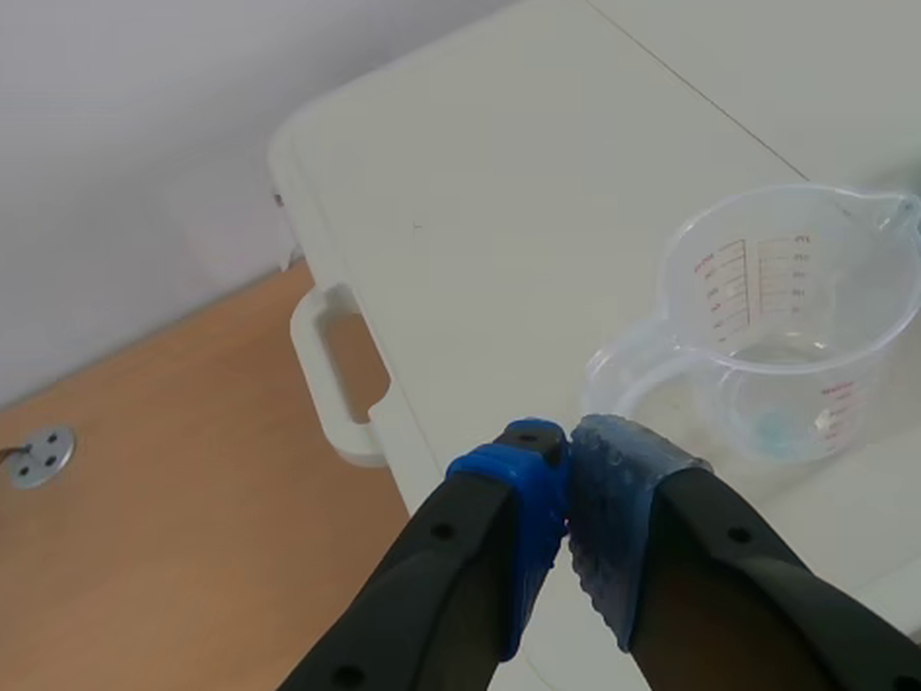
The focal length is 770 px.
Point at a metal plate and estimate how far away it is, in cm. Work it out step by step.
Pixel: (49, 450)
Opposite edges: (13, 484), (70, 428)
Size in the image = √((70 − 13)² + (484 − 428)²) = 80 px
Physical size ≈ 7.4 cm
Distance from the camera = focal length × physical size / size in the image = 770 × 7.4 / 80 = 71.2 cm
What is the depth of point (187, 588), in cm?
62.1
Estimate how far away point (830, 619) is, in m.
0.07
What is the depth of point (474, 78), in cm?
55.3
